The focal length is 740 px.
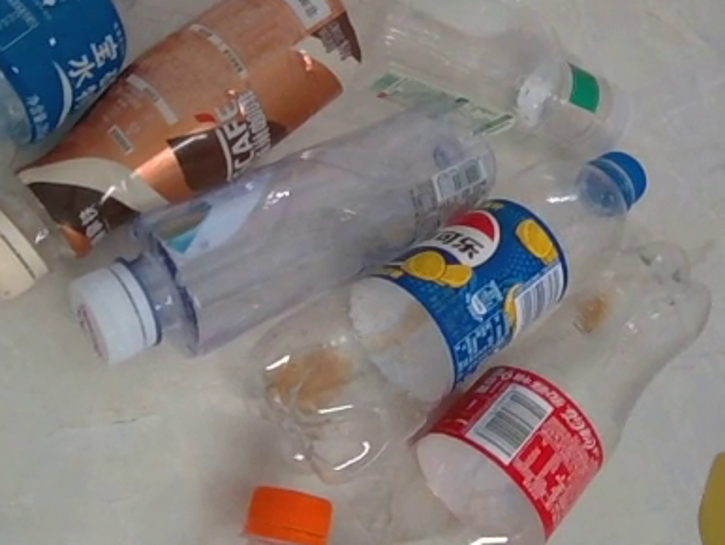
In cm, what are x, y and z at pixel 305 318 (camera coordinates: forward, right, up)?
(28.1, -2.2, -1.7)

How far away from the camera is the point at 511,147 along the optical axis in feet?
1.227

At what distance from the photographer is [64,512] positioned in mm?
259

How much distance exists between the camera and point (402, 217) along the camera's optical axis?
29.5 centimetres

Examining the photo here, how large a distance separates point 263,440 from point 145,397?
2.03 inches

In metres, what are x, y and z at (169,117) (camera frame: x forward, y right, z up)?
(0.249, -0.066, 0.054)

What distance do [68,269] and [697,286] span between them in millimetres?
293

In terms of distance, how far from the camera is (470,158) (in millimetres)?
314

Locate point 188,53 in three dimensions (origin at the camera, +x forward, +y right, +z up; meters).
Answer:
(0.254, -0.062, 0.078)

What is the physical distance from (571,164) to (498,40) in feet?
0.230

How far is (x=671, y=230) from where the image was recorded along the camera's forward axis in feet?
1.494

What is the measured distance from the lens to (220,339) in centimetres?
26.2

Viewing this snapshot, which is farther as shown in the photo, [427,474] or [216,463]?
[427,474]

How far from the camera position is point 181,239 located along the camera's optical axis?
252mm

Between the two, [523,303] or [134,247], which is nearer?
[134,247]

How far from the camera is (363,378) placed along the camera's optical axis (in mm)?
268

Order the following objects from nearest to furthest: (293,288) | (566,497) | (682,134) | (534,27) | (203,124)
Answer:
(203,124) → (293,288) → (566,497) → (534,27) → (682,134)

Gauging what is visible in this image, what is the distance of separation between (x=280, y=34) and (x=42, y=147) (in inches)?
3.75

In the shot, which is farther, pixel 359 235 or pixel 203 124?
pixel 359 235

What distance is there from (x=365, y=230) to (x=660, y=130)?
0.270 metres

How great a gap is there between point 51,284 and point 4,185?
0.044 metres

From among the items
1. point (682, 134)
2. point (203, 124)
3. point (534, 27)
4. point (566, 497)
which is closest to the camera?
point (203, 124)

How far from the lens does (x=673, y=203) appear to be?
0.461m
